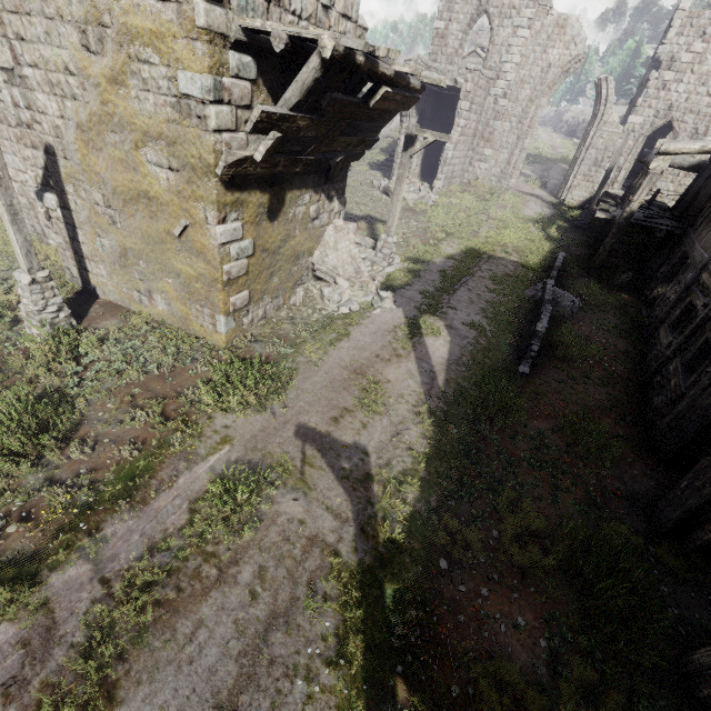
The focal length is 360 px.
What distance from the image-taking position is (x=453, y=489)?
662cm

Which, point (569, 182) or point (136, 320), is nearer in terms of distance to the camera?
point (136, 320)

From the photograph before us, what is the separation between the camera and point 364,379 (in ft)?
28.3

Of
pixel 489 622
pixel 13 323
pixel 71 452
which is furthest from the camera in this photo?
pixel 13 323

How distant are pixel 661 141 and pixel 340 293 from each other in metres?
16.5

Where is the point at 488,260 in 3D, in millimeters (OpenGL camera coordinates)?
(5777, 4133, -15469)

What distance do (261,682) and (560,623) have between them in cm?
418

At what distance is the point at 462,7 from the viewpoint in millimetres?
22125

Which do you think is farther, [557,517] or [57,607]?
[557,517]

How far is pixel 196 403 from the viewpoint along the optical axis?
7.53 metres

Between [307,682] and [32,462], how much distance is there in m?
5.87

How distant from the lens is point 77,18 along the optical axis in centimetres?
644

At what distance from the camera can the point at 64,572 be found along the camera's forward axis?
15.6 feet

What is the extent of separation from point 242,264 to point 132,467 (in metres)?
4.80

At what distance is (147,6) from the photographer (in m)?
5.79

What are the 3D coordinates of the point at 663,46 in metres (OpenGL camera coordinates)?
(18.67, 18.74, -21.53)

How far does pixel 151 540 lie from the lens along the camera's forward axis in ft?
17.0

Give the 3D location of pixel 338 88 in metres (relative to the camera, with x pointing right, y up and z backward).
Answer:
(-0.45, 7.05, -9.38)

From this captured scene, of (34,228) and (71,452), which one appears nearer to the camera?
(71,452)

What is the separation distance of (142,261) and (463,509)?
9140 millimetres

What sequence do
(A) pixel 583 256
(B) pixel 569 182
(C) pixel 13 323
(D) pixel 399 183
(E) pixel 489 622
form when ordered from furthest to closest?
1. (B) pixel 569 182
2. (A) pixel 583 256
3. (D) pixel 399 183
4. (C) pixel 13 323
5. (E) pixel 489 622

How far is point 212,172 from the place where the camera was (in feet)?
22.2

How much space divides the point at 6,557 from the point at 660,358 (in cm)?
1442
